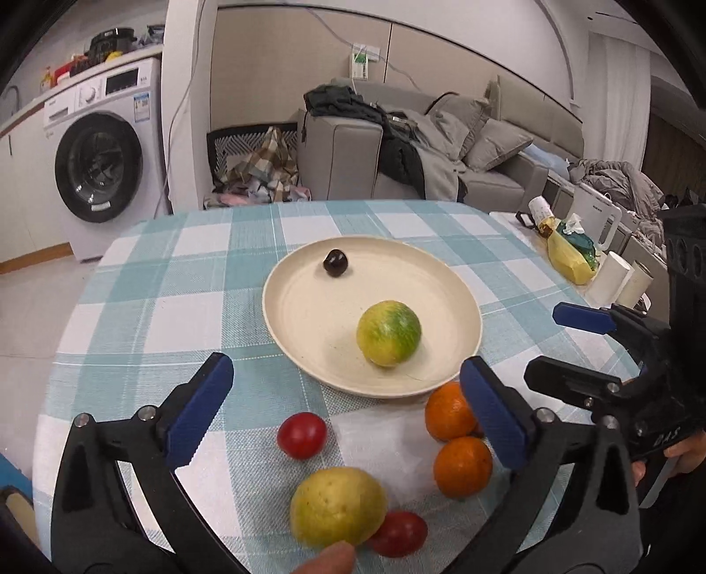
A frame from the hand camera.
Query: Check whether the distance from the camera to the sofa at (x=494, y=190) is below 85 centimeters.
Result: No.
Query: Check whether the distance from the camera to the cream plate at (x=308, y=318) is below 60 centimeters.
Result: Yes.
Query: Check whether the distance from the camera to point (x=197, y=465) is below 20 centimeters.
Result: Yes.
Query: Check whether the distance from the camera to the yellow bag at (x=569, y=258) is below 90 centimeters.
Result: Yes.
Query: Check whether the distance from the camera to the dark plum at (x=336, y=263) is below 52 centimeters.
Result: Yes.
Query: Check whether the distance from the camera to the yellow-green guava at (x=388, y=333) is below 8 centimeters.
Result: No.
